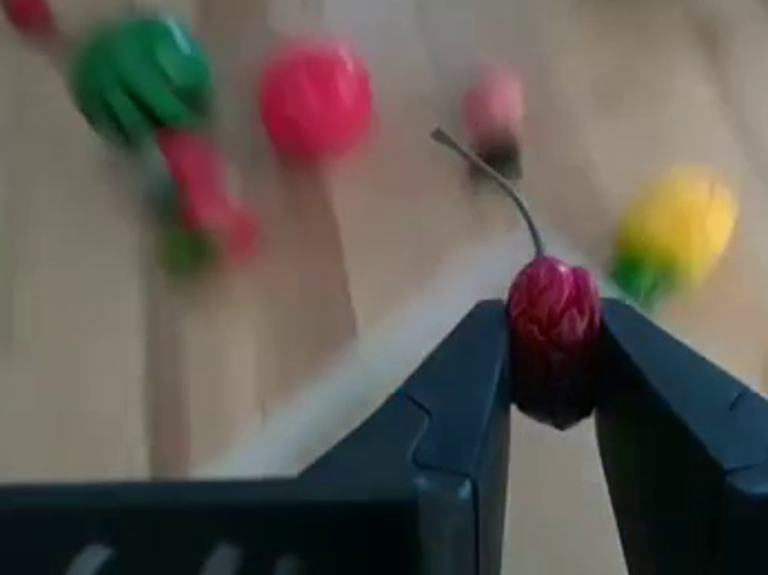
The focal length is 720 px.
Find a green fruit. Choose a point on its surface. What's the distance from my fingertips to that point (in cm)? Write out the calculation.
Where the fingertips would meet: at (551, 332), depth ≈ 10.9 cm
Green fruit: at (143, 81), depth ≈ 30.6 cm
Ahead = object depth - fingertip depth = 30.6 - 10.9 = 19.7 cm
Right of the fingertips ≈ -15.5 cm
Down from the fingertips ≈ -7.4 cm
Distance = sqrt(ahead^2 + right^2 + down^2) = sqrt(19.7^2 + (-15.5)^2 + (-7.4)^2) = 26.1 cm
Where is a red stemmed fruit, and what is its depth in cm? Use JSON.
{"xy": [551, 303], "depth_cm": 10.1}
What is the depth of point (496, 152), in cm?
36.5
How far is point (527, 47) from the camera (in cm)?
41.7
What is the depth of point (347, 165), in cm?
36.0
